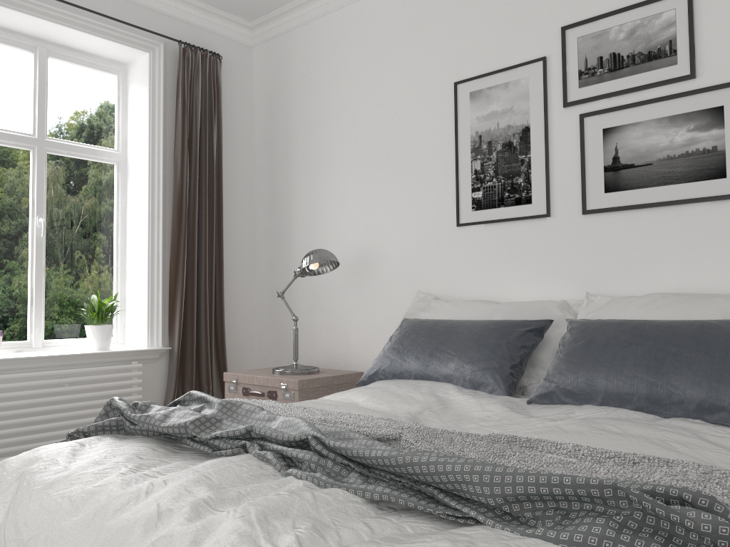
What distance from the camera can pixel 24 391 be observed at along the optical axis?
3.37m

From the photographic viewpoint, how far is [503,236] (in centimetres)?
331

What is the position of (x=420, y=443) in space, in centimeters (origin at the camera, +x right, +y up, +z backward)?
(14, -43, -161)

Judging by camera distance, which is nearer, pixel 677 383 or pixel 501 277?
pixel 677 383

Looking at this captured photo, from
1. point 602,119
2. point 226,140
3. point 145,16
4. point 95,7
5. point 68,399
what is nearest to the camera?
point 602,119

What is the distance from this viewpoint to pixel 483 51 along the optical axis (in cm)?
342

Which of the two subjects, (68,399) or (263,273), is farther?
(263,273)

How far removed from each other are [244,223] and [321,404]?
2.49 m

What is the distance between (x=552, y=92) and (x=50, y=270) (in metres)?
3.13

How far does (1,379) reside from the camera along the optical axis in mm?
3286

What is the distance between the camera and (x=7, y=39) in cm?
379

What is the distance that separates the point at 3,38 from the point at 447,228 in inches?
113

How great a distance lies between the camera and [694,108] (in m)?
2.71

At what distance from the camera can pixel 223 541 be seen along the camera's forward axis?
3.85ft

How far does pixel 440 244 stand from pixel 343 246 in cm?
76

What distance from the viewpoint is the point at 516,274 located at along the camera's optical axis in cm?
325

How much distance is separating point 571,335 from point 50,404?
2.85 m

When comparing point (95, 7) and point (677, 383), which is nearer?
point (677, 383)

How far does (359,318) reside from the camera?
396cm

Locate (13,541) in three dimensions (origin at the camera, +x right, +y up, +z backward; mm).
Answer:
(-839, -640, -1508)

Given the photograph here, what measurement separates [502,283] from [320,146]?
1662 millimetres

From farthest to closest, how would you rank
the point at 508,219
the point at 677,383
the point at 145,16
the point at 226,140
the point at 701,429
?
the point at 226,140 > the point at 145,16 > the point at 508,219 > the point at 677,383 > the point at 701,429

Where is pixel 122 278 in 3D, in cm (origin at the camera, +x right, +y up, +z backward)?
(-163, -3, -426)
